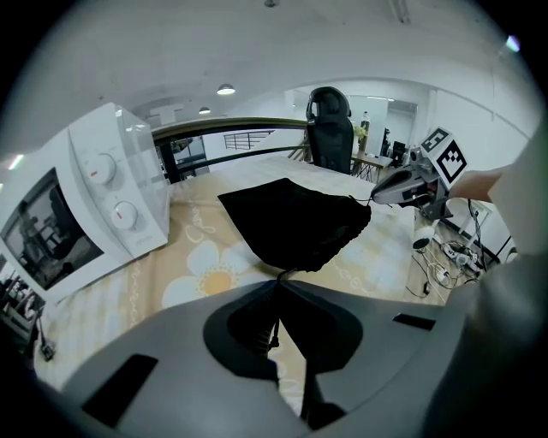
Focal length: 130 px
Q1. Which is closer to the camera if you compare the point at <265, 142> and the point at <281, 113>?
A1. The point at <265, 142>

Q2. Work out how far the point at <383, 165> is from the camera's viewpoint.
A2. Around 0.90 metres

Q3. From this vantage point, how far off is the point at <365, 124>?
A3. Around 1.80 metres

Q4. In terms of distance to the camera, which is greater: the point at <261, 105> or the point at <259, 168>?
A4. The point at <261, 105>

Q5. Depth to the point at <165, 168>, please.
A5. Around 0.54 metres

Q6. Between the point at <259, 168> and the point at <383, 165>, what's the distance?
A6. Around 1.09 metres

